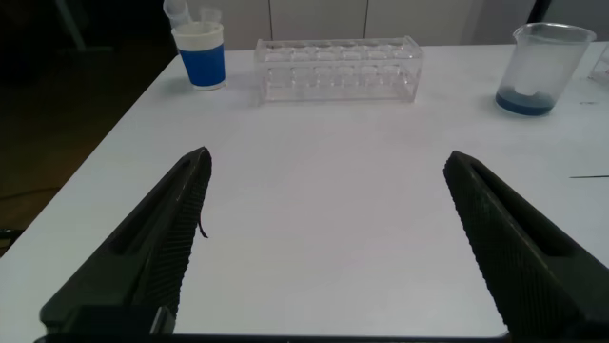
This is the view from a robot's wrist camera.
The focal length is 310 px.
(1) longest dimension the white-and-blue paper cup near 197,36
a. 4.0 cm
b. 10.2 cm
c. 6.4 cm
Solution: b. 10.2 cm
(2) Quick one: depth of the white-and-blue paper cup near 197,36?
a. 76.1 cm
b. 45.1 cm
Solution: b. 45.1 cm
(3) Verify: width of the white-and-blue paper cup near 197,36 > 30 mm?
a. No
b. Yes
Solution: b. Yes
